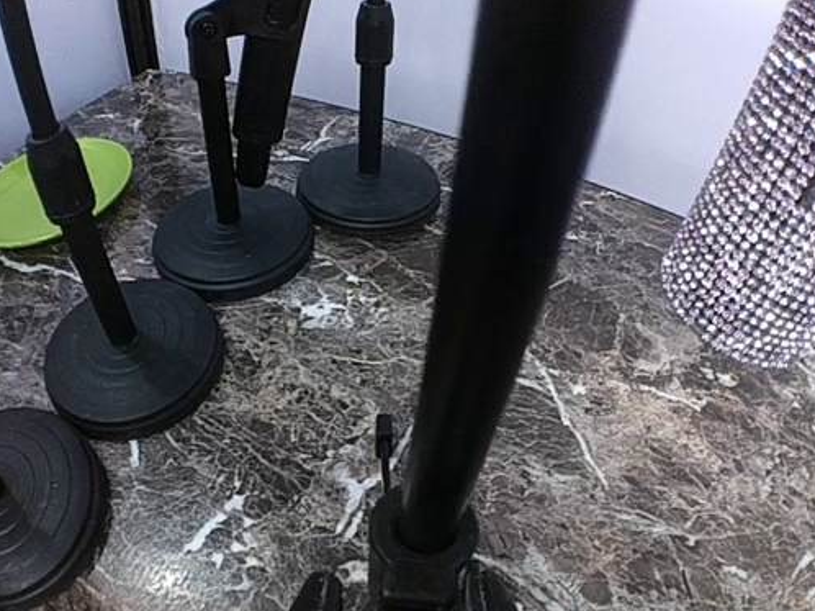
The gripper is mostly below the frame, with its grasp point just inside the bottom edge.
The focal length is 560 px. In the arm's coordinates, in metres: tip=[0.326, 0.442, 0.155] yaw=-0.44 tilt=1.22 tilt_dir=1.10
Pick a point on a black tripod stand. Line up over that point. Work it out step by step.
Black tripod stand: pixel (521, 244)
Spot straight below the gripper: (400, 596)
Error right in the picture ≈ 0.002 m
Error up in the picture ≈ 0.004 m
Picture right, in the arm's axes = (cos(yaw), sin(yaw)) = (cos(-0.44), sin(-0.44)) = (0.905, -0.426)
Picture up, in the arm's axes = (-sin(yaw), cos(yaw)) = (0.426, 0.905)
Move = error right × picture right + error up × picture up = 0.002 × (0.905, -0.426) + 0.004 × (0.426, 0.905) = (0.004, 0.003) m
Goal = tip + move = (0.326, 0.442) + (0.004, 0.003) = (0.330, 0.445) m
Length of the move = √(0.004² + 0.003²) = 0.005 m
Lined up already (within 0.02 m)? 0.005 < 0.02, so yes
